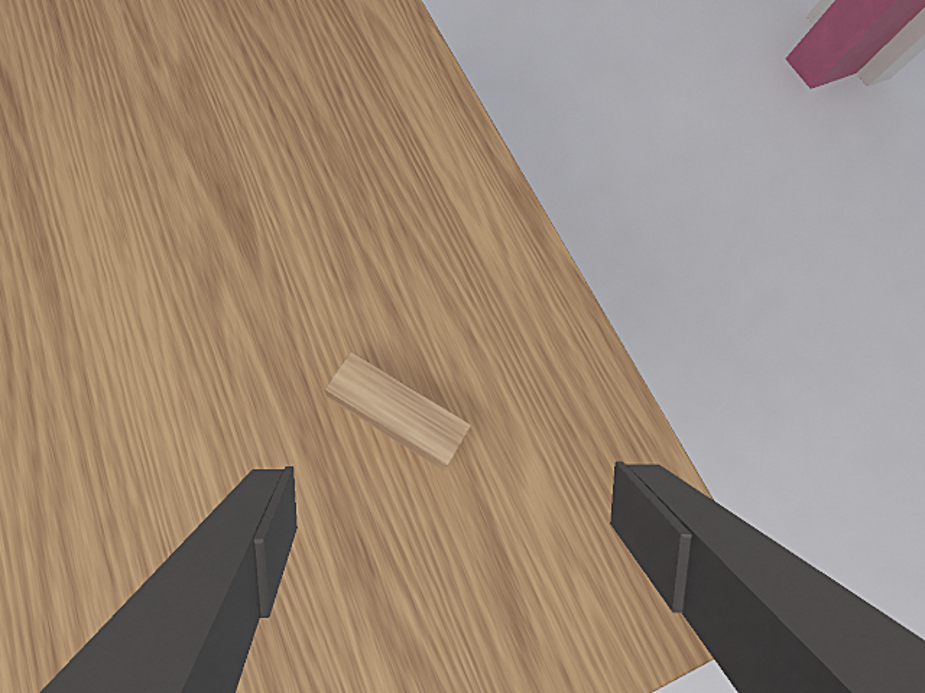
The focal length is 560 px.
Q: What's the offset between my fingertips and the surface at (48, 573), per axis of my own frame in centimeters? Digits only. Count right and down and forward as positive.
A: -25.6, 18.9, 24.2
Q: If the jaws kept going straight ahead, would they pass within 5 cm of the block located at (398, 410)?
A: No.
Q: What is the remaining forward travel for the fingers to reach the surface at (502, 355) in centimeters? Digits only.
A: 34.4
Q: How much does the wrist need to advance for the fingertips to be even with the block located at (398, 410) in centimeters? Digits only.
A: 29.0
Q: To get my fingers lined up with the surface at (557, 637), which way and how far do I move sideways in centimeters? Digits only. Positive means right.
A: 10.3
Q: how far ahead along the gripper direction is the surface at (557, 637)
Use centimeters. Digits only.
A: 23.2
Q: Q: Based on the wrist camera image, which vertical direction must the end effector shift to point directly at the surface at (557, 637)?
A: down
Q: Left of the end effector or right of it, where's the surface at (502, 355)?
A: right
